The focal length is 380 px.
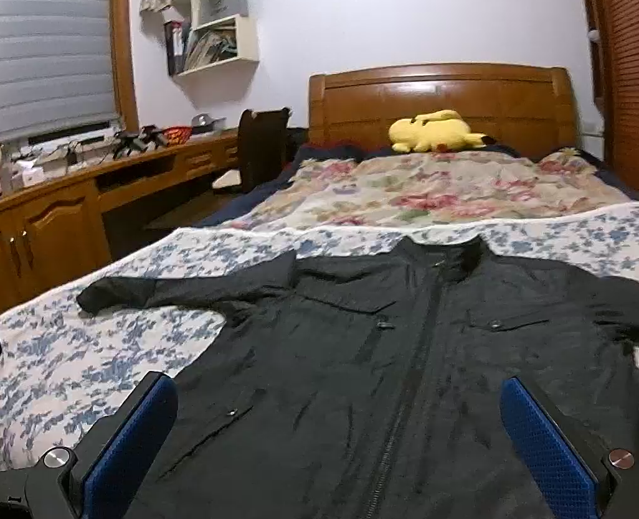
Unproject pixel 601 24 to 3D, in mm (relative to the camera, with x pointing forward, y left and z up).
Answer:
(1167, -1195, 1038)

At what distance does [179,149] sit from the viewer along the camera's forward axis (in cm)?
177.4

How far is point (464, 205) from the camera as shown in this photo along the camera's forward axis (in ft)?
3.60

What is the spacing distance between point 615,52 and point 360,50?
131.6cm

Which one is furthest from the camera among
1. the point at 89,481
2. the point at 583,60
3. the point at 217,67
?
the point at 217,67

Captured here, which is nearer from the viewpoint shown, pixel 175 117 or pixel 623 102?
pixel 623 102

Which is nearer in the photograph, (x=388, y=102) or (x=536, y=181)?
(x=536, y=181)

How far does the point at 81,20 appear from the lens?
150.9 centimetres

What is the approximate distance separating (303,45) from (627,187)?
5.885ft

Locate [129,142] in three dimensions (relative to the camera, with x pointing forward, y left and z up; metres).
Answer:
(1.730, 0.926, 0.574)

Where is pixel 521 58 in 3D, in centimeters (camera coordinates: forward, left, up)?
(167.3, -102.1, 104.6)

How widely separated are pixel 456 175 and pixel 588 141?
888 mm

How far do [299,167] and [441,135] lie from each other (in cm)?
67.9

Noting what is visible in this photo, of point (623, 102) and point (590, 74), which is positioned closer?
point (623, 102)

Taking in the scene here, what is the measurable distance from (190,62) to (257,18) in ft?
1.56

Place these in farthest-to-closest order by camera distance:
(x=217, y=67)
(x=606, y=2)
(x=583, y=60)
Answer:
(x=217, y=67)
(x=583, y=60)
(x=606, y=2)

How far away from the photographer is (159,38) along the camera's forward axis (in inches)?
77.97

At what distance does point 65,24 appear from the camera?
142.9 centimetres

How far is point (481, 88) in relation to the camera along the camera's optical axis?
1757mm

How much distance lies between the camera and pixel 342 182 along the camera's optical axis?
1.55m

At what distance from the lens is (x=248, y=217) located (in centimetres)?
120.0

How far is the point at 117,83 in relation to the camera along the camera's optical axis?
178.9 cm

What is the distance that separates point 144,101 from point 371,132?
50.52 inches
